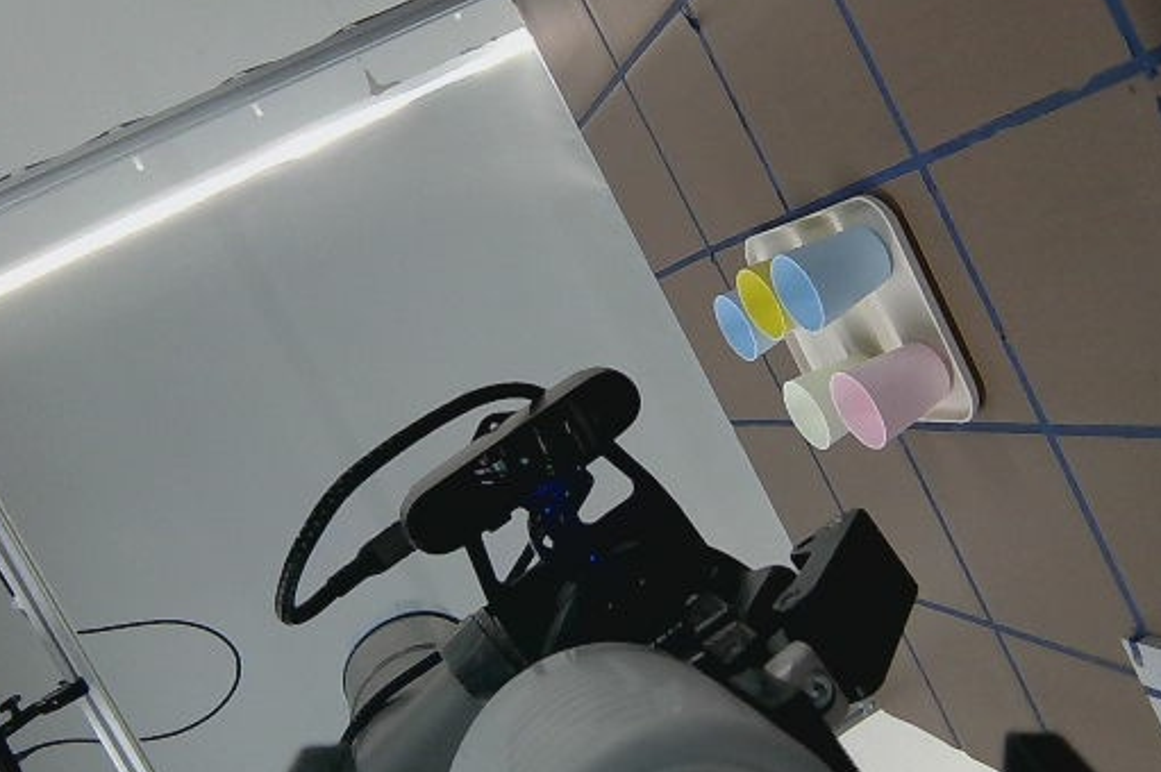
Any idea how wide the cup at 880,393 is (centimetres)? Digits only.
6.4
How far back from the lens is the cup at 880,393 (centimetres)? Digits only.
90.0
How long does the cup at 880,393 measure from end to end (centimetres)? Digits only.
10.0
